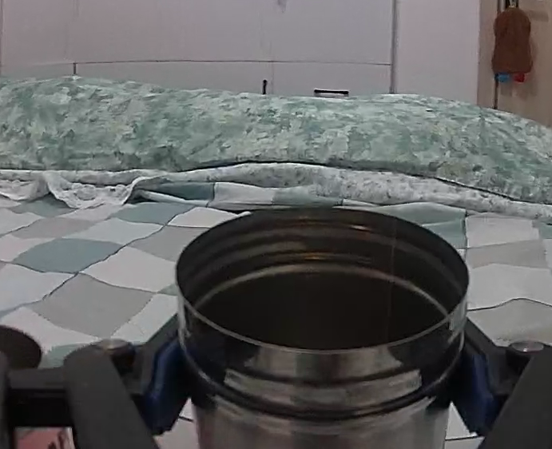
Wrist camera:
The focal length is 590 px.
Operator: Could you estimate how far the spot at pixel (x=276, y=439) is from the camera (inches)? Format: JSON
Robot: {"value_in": 4.1}
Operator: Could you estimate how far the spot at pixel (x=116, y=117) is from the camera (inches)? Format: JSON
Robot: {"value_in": 44.8}
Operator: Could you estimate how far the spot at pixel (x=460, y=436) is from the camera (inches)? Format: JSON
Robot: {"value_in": 12.7}
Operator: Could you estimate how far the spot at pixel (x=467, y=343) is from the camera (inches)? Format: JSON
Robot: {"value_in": 4.4}
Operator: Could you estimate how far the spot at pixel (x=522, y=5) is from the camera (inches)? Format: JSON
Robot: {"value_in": 73.0}
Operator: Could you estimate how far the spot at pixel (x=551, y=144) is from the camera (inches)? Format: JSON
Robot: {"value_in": 37.1}
